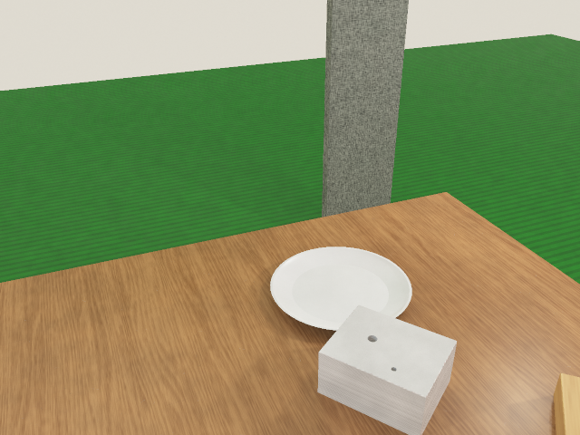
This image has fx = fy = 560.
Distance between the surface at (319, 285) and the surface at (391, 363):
0.202 m
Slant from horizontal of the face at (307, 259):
24 deg
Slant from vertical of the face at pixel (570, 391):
90 deg
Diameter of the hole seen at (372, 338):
0.010 m
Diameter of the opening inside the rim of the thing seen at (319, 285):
0.166 m
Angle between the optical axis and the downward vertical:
61 deg
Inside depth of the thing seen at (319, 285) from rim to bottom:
0.011 m
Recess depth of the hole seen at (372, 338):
0.006 m
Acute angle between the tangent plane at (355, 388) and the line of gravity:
0 deg
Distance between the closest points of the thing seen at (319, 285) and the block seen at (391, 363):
0.005 m
